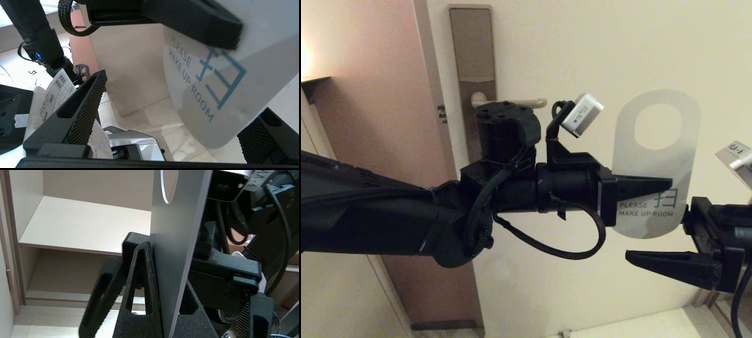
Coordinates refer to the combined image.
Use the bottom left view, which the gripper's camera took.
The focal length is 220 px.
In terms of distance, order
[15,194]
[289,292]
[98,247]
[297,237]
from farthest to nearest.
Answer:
[289,292] > [98,247] > [15,194] > [297,237]

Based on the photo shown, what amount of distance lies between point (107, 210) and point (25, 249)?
0.525 metres

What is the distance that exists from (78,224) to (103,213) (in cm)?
20.6

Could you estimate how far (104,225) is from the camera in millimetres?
1153

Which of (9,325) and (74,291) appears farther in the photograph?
(74,291)

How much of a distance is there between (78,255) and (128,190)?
0.518m

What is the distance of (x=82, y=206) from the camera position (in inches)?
48.35

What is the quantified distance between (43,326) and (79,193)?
75.5cm

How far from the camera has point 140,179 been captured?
4.259ft

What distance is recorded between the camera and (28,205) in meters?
0.926

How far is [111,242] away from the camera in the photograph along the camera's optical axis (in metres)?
1.064

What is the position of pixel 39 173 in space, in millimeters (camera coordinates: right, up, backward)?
(-552, 410, -1070)

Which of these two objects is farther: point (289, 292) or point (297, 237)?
point (289, 292)

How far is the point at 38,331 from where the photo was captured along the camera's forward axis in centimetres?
98.0

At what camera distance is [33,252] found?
1084 mm

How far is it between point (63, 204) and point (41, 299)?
1.723 ft

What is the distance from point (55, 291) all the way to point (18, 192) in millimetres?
544

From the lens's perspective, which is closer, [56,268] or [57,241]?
[57,241]

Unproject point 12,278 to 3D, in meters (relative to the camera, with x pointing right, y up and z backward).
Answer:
(-0.574, -0.104, -0.878)

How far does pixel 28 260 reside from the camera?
101.9cm

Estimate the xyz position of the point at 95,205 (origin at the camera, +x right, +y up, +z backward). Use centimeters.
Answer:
(-32.4, 29.3, -129.6)

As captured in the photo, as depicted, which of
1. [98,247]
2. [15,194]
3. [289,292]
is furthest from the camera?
[289,292]

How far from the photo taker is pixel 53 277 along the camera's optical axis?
1175 millimetres
